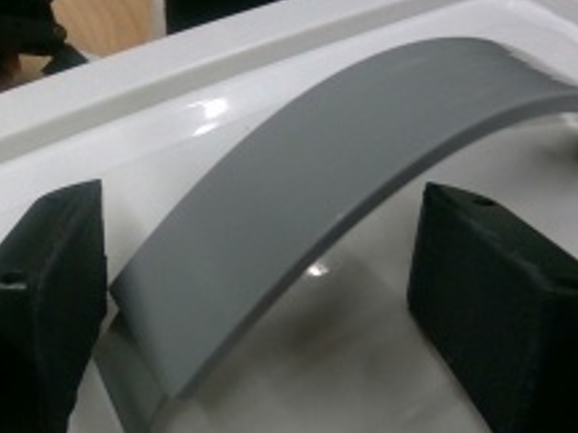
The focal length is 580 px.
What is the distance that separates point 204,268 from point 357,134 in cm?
3.1

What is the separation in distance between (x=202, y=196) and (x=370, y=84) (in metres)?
0.03

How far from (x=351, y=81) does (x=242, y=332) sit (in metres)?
0.05

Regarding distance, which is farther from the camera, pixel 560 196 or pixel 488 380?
pixel 560 196

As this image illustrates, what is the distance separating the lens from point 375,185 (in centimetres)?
8.4

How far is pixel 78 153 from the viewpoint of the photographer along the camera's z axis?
0.15 m

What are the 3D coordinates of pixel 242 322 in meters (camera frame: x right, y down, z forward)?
(-0.007, 0.015, 0.084)

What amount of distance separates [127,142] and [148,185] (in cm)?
1.6

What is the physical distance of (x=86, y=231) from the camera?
83 mm

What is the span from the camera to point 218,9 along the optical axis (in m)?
0.24

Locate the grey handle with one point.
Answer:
(333, 177)

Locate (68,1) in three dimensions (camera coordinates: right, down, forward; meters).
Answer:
(-0.151, -0.149, 0.379)

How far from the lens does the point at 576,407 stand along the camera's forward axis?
7.3 cm

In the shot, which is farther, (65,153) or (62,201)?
(65,153)

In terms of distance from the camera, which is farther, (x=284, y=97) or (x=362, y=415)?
(x=284, y=97)

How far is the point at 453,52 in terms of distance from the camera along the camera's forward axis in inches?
4.11

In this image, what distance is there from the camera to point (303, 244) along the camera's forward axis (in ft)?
0.27

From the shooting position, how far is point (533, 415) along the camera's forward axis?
0.238 feet
